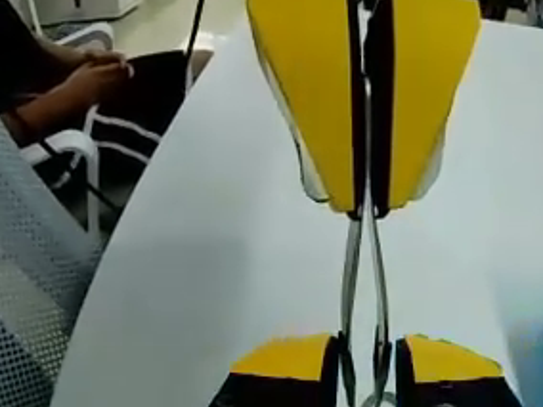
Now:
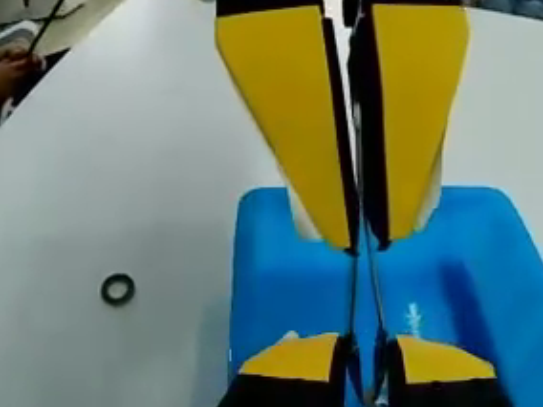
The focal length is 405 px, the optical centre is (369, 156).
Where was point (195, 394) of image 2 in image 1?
out of view
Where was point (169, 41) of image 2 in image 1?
hidden
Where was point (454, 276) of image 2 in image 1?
out of view
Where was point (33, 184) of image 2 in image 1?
[243, 228]
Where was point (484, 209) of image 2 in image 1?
out of view
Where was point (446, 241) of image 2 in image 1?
out of view
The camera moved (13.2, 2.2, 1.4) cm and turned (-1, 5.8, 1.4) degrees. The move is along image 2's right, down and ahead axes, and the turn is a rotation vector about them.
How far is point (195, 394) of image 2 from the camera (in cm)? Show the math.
Same point in image 1: out of view, so can't triangulate
Depth ≈ 13.5 cm
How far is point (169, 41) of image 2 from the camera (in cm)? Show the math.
Same point in image 1: hidden, so can't triangulate
Depth ≈ 39.4 cm
